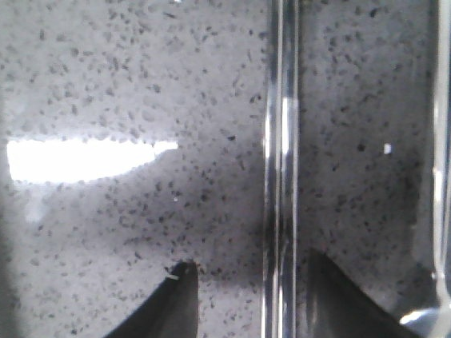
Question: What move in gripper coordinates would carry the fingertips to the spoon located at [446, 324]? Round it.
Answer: 7cm to the right / 3cm down / 3cm forward

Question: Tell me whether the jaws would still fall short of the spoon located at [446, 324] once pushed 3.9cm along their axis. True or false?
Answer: false

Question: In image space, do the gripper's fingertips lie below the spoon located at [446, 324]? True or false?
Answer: false

